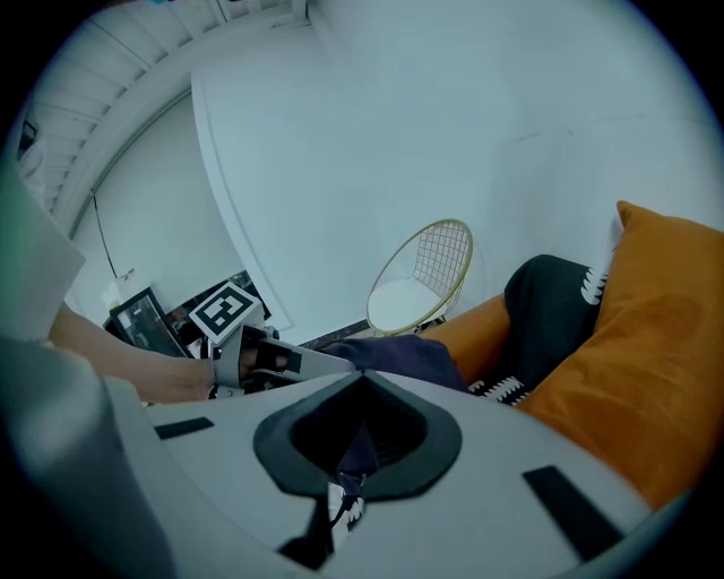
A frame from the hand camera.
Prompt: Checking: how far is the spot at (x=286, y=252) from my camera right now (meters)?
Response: approximately 1.076 meters

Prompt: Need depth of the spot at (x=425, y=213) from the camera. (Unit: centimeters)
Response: approximately 76.0 centimeters

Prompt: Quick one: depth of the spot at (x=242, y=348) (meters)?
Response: approximately 0.159 meters

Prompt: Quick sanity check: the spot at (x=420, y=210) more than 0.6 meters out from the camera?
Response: yes

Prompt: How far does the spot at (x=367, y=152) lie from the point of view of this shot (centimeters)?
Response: approximately 92.8 centimeters

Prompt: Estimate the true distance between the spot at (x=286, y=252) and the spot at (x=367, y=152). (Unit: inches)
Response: approximately 33.2 inches

